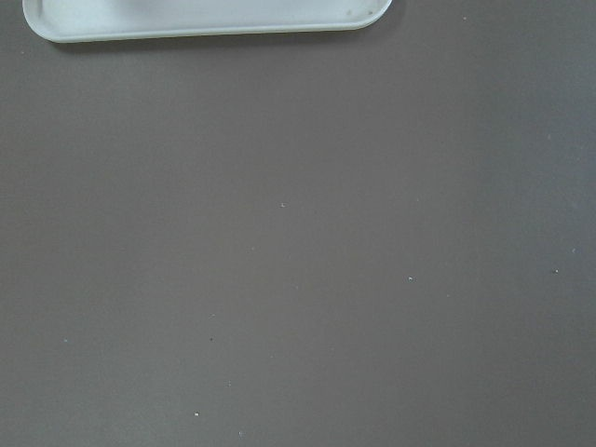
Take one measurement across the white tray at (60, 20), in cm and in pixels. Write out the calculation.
True span ≈ 28.8 cm
Edges: (27, 20), (374, 20)
Span in pixels = 374 - 27 = 347 px
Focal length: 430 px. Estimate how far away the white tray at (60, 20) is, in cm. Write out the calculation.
Distance = focal length · true span / span in pixels = 430 · 28.8 / 347 = 35.7 cm
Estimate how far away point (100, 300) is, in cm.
35.6
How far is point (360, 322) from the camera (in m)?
0.34
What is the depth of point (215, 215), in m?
0.35
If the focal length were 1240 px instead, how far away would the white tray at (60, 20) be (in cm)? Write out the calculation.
Distance = focal length · true span / span in pixels = 1240 · 28.8 / 347 = 102.9 cm
